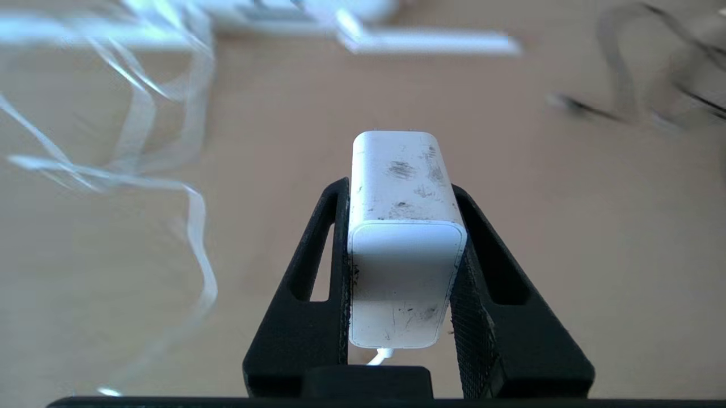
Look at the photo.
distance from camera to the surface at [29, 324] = 258 mm
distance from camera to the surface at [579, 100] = 405 mm
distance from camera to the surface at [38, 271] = 264 mm
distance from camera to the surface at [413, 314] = 115 mm
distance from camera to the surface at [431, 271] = 103 mm
